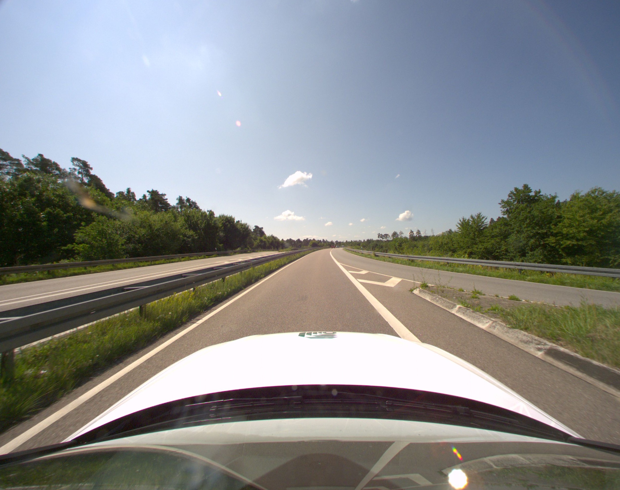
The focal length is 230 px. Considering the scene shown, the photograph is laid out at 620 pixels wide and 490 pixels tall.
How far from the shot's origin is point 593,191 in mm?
20916

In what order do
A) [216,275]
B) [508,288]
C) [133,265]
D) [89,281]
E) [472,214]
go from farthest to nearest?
[472,214] > [133,265] > [89,281] > [508,288] > [216,275]

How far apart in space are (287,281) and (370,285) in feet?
11.1

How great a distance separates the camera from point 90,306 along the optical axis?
127 inches

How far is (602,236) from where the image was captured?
2048 centimetres

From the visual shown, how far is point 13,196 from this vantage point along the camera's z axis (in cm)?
2274

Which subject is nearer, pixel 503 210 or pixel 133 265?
pixel 133 265

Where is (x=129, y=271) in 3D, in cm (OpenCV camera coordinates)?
(-1198, 177, 1499)

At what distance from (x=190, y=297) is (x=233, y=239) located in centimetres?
4868

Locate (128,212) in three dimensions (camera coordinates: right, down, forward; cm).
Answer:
(-2495, -419, 3118)

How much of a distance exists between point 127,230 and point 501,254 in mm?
44421

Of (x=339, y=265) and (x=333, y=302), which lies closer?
(x=333, y=302)

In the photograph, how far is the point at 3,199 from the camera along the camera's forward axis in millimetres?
21522

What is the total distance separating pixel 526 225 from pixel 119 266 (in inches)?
1443

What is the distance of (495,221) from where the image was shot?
103ft

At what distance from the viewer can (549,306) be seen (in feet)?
15.4

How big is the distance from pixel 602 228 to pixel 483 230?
15197 millimetres

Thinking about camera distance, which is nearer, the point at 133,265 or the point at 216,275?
the point at 216,275

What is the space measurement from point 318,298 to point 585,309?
5185mm

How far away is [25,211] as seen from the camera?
2160 centimetres

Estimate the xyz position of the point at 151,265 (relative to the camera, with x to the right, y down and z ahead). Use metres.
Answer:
(-13.53, 1.81, 19.26)

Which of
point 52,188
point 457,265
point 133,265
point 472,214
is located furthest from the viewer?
point 472,214

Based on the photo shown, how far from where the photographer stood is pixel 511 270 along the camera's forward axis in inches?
456
